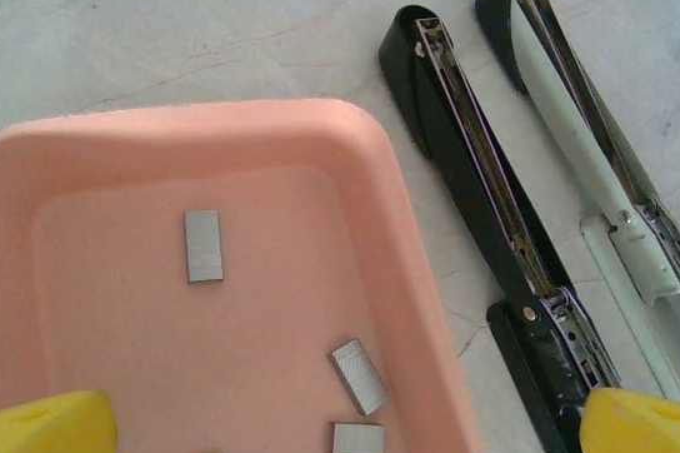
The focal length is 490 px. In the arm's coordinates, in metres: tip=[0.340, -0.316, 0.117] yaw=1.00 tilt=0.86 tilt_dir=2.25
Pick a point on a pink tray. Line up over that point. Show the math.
Pink tray: at (214, 369)
Going straight down, the gripper lands at: (256, 412)
Offset right in the picture ≈ -0.016 m
Offset up in the picture ≈ 0.014 m
Picture right, in the arm's axes = (cos(yaw), sin(yaw)) = (cos(1.00), sin(1.00)) = (0.540, 0.841)
Picture up, in the arm's axes = (-sin(yaw), cos(yaw)) = (-0.841, 0.540)
Move = offset right × picture right + offset up × picture up = -0.016 × (0.540, 0.841) + 0.014 × (-0.841, 0.540) = (-0.020, -0.006) m
Goal = tip + move = (0.340, -0.316) + (-0.020, -0.006) = (0.320, -0.322) m
Length of the move = √((-0.020)² + (-0.006)²) = 0.021 m
Lined up before the move (within 0.02 m)? 0.021 ≥ 0.02, so no
